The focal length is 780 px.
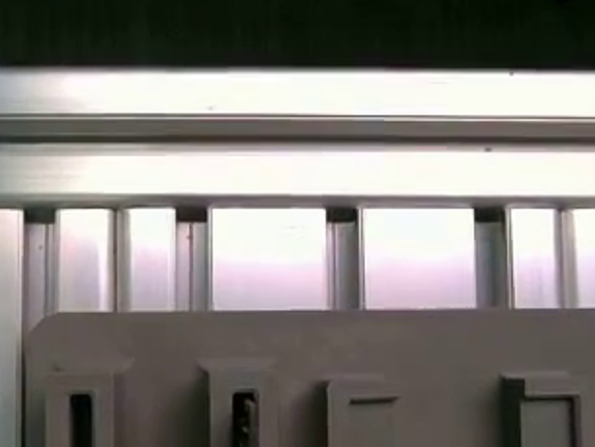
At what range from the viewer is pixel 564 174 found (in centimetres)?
21.8

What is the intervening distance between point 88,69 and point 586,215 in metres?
0.137

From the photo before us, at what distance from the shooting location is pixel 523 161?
0.712ft

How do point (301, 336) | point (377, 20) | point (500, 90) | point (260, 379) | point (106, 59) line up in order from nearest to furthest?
point (260, 379) → point (301, 336) → point (500, 90) → point (106, 59) → point (377, 20)

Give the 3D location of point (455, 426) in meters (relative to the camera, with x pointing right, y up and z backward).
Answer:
(0.039, -0.051, -0.194)

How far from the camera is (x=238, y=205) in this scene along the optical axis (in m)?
0.202

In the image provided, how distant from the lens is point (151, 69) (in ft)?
0.668

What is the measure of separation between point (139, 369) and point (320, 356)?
45 millimetres

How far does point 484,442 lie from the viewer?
19.5cm

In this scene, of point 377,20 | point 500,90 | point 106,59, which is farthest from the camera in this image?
point 377,20

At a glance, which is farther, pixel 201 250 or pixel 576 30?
pixel 576 30

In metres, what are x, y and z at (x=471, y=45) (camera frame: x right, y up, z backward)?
(0.223, 0.229, -1.082)

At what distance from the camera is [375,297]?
203mm

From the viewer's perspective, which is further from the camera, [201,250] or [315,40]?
[315,40]

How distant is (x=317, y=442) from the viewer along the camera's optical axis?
0.188 metres

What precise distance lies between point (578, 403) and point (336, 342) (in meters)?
0.059

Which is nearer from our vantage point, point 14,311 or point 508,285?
point 14,311

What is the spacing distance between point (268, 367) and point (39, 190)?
7.4 centimetres

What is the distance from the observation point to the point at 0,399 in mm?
184

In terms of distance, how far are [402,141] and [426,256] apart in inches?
1.23

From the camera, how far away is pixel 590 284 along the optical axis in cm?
21.4

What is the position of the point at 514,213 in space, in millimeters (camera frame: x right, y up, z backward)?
(56, 2, -214)

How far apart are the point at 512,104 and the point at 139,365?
11.9 cm
